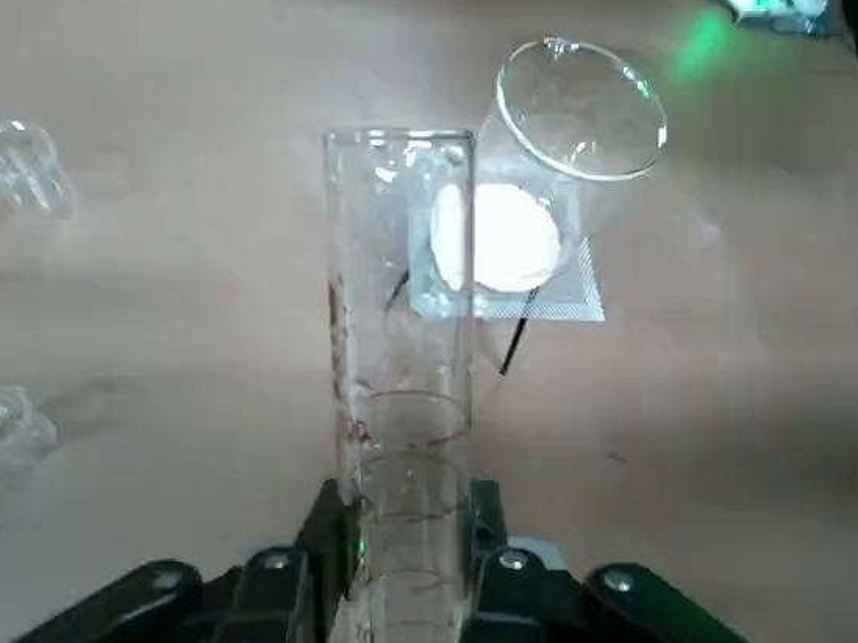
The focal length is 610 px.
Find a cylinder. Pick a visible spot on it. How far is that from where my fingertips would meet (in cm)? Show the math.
Where the fingertips would meet: pixel (413, 510), depth ≈ 15.6 cm
Cylinder: pixel (399, 183), depth ≈ 11.4 cm
Ahead = object depth - fingertip depth = 11.4 - 15.6 = -4.2 cm
Right of the fingertips ≈ 0.0 cm
Down from the fingertips ≈ -7.5 cm
Distance = √(ahead² + right² + down²) = √((-4.2)² + 0.0² + (-7.5)²) = 8.6 cm
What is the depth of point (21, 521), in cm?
38.2
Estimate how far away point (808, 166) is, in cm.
71.4
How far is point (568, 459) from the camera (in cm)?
48.9
